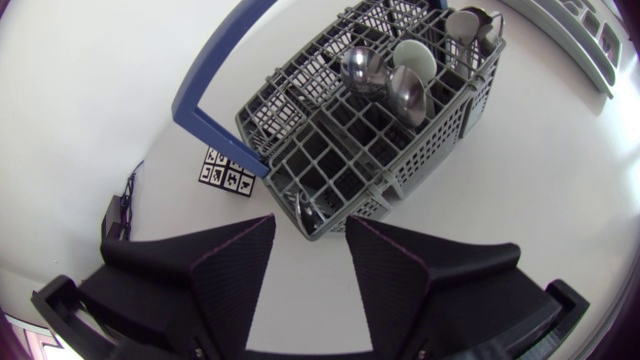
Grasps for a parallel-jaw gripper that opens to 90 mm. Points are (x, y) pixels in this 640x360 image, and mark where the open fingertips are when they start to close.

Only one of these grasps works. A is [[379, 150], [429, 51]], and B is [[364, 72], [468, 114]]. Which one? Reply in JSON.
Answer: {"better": "A", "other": "blocked"}

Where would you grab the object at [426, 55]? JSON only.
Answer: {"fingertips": [[372, 90], [446, 112]]}

